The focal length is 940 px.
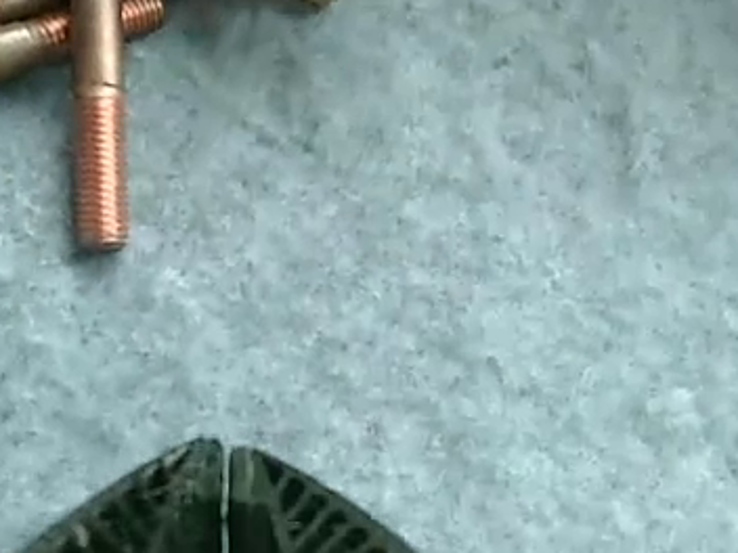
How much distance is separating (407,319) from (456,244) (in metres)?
0.021

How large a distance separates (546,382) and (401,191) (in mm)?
49

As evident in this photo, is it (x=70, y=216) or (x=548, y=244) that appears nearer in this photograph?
(x=70, y=216)

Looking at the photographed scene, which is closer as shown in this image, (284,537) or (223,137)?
(284,537)

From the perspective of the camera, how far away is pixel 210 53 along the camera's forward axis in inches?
7.69

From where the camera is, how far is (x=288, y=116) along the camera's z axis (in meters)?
0.196

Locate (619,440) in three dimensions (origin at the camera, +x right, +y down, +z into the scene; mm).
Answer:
(50, 33, 195)

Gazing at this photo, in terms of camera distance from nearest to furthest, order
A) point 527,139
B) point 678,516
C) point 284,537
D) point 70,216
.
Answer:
point 284,537 → point 70,216 → point 678,516 → point 527,139

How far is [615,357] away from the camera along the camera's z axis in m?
0.202

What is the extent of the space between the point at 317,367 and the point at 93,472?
4.5 centimetres

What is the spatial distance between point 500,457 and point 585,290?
0.044 m

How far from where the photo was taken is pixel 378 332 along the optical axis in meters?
0.185

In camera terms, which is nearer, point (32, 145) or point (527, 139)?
point (32, 145)

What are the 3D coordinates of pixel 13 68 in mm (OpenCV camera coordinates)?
(-66, -39, 172)

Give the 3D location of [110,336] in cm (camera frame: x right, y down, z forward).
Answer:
(-4.6, 1.1, 16.6)

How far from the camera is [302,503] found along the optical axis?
0.111 meters

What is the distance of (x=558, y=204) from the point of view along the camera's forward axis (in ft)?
0.696

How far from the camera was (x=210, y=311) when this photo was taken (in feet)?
0.571

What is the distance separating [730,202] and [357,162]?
9.3cm

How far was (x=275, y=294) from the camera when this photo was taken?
18.0cm

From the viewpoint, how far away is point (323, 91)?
0.661 feet

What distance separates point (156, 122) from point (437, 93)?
64mm

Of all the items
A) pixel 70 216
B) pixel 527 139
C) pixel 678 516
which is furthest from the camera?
pixel 527 139
